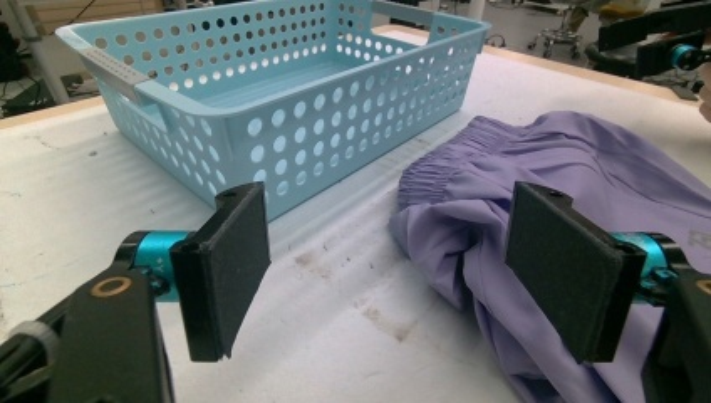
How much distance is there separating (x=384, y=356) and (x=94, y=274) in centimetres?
15.9

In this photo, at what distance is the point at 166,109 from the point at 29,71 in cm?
270.1

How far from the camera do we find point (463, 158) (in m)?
0.237

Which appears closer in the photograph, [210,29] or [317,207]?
[317,207]

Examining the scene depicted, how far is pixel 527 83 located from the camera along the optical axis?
0.461 m

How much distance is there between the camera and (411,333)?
17.5 centimetres

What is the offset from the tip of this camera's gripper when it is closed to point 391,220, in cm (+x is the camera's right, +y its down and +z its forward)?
(1.3, 0.4, 11.3)

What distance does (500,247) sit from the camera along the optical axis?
0.527ft

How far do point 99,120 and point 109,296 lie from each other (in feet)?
1.127

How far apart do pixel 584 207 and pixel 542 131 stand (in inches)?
2.93

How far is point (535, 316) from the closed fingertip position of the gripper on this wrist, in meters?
0.077

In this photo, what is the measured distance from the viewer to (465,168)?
21.0 cm

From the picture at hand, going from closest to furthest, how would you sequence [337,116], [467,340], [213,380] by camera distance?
1. [213,380]
2. [467,340]
3. [337,116]

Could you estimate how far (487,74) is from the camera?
1.563ft

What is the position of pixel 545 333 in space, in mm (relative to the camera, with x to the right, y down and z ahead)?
(72, 50, 138)

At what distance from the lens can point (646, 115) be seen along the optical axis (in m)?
0.399

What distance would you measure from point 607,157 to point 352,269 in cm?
20.4

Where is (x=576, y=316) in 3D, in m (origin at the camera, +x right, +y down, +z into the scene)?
(0.048, 0.025, 0.079)

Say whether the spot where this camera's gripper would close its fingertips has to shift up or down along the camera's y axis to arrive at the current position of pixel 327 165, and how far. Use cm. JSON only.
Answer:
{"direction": "up", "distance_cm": 3.2}

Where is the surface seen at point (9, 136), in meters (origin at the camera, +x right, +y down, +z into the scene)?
(-0.288, -0.054, 0.301)

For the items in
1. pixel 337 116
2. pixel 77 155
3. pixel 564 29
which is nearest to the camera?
pixel 337 116

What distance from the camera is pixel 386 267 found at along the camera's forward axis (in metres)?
0.207

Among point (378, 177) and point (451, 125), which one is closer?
point (378, 177)

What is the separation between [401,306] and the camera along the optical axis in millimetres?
186

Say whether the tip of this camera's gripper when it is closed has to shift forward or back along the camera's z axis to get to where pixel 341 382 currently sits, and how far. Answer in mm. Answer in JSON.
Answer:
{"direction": "forward", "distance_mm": 42}

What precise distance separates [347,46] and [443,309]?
1.183ft
